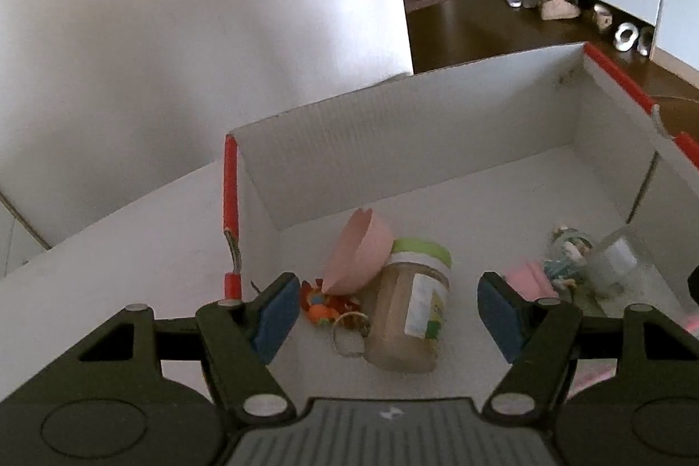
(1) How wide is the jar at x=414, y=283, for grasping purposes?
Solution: To grasp the jar at x=414, y=283, the gripper must open about 40 millimeters.
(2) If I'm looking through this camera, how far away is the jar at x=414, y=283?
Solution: The image puts the jar at x=414, y=283 at a depth of 237 millimeters.
